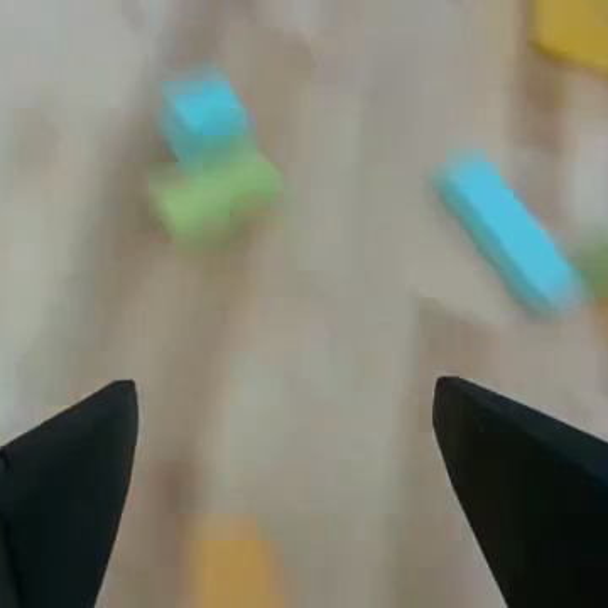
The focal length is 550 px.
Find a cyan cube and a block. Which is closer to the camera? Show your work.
Cyan cube: at (205, 117), depth ≈ 25.6 cm
Block: at (509, 235), depth ≈ 29.2 cm
Depths: 25.6 < 29.2
Answer: cyan cube
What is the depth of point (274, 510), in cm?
23.4
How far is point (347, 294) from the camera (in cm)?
27.5
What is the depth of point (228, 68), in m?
0.307
